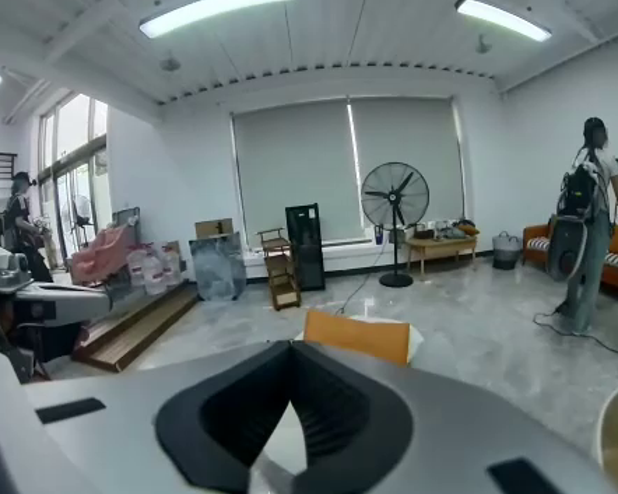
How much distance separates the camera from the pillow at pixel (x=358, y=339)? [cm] It's about 96.3 cm away.
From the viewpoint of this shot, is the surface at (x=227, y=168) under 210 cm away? No.
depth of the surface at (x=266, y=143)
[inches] 114.8 in or so.
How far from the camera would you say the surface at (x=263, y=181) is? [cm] Approximately 301.4 cm.
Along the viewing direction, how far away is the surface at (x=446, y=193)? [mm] It's roughly 3042 mm from the lens.
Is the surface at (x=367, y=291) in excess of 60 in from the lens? Yes.
